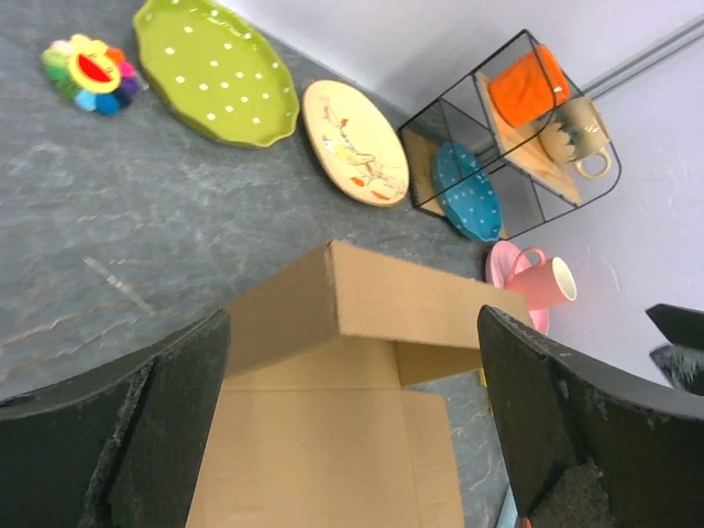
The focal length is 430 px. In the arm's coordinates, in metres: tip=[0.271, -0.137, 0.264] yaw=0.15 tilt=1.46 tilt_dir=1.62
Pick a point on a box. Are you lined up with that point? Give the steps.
Box: at (321, 440)
Going straight down, the gripper lands at: (119, 424)
Offset right in the picture ≈ 0.184 m
Offset up in the picture ≈ 0.009 m (as if seen from straight overhead; perspective puts the point's pixel below the landing spot)
Picture right, in the arm's axes = (cos(yaw), sin(yaw)) = (cos(0.15), sin(0.15)) = (0.989, 0.149)
Picture up, in the arm's axes = (-sin(yaw), cos(yaw)) = (-0.149, 0.989)
Move = offset right × picture right + offset up × picture up = 0.184 × (0.989, 0.149) + 0.009 × (-0.149, 0.989) = (0.181, 0.036) m
Goal = tip + move = (0.271, -0.137) + (0.181, 0.036) = (0.452, -0.101) m
Distance to move = √(0.181² + 0.036²) = 0.185 m
Lined up (within 0.02 m)? 0.185 ≥ 0.02, so no
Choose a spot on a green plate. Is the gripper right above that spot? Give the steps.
Green plate: at (223, 81)
Going straight down, the gripper lands at: (119, 424)
Offset right in the picture ≈ 0.006 m
Offset up in the picture ≈ 0.371 m
Picture right, in the arm's axes = (cos(yaw), sin(yaw)) = (cos(0.15), sin(0.15)) = (0.989, 0.149)
Picture up, in the arm's axes = (-sin(yaw), cos(yaw)) = (-0.149, 0.989)
Move = offset right × picture right + offset up × picture up = 0.006 × (0.989, 0.149) + 0.371 × (-0.149, 0.989) = (-0.049, 0.368) m
Goal = tip + move = (0.271, -0.137) + (-0.049, 0.368) = (0.222, 0.231) m
Distance to move = √((-0.049)² + 0.368²) = 0.371 m
Lined up (within 0.02 m)? 0.371 ≥ 0.02, so no
